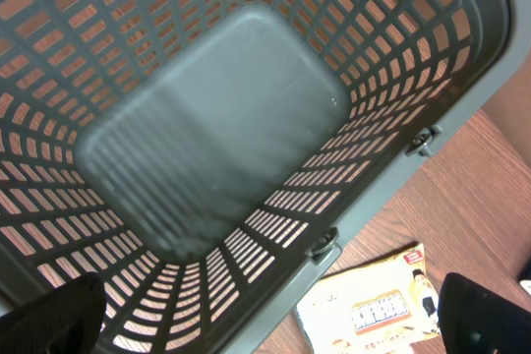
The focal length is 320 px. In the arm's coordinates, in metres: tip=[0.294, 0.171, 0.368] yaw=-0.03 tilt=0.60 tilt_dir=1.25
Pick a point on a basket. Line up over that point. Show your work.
Basket: pixel (192, 136)
Spot straight below the gripper: (215, 230)
Error right in the picture ≈ -0.036 m
Error up in the picture ≈ 0.131 m
Picture right, in the arm's axes = (cos(yaw), sin(yaw)) = (cos(-0.03), sin(-0.03)) = (1.000, -0.030)
Picture up, in the arm's axes = (-sin(yaw), cos(yaw)) = (0.030, 1.000)
Move = error right * picture right + error up * picture up = -0.036 * (1.000, -0.030) + 0.131 * (0.030, 1.000) = (-0.032, 0.132) m
Goal = tip + move = (0.294, 0.171) + (-0.032, 0.132) = (0.262, 0.303) m
Length of the move = sqrt((-0.032)^2 + 0.132^2) = 0.136 m
Lined up already (within 0.02 m)? 0.136 >= 0.02, so no
